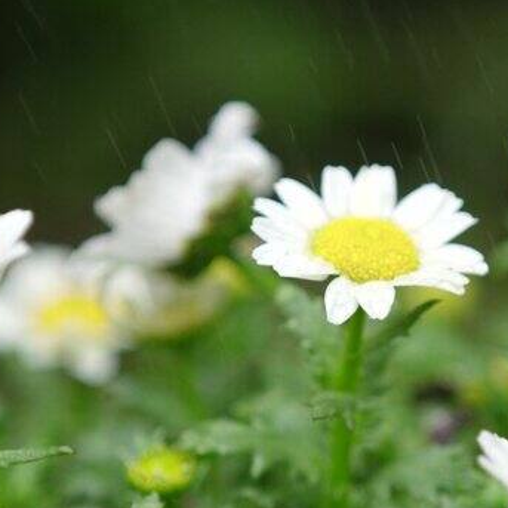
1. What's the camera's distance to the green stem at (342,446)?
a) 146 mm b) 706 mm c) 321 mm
c)
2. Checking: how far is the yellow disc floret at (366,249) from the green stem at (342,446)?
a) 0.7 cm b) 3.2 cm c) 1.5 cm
b)
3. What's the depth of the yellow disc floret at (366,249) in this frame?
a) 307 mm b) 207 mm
a)
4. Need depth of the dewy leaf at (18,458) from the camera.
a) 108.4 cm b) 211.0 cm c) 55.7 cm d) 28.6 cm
d)
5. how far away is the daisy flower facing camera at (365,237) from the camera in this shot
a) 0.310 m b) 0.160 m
a)
